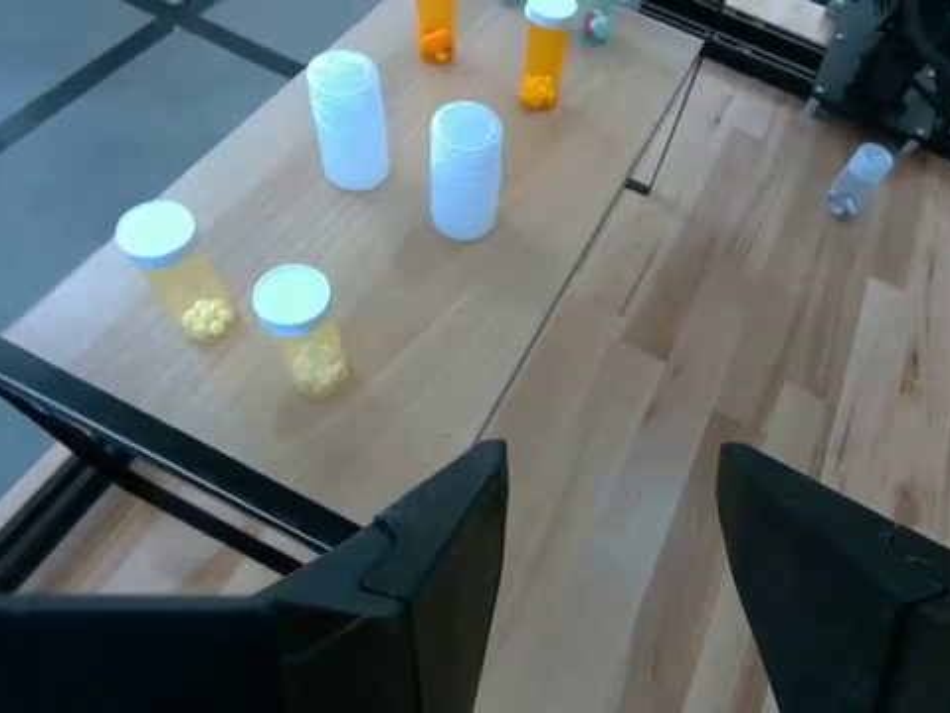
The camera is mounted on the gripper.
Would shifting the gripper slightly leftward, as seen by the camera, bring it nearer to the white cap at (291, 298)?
yes

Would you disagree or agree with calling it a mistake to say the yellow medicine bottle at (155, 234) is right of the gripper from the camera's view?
agree

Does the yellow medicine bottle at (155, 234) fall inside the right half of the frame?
no

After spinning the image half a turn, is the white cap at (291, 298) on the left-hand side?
no

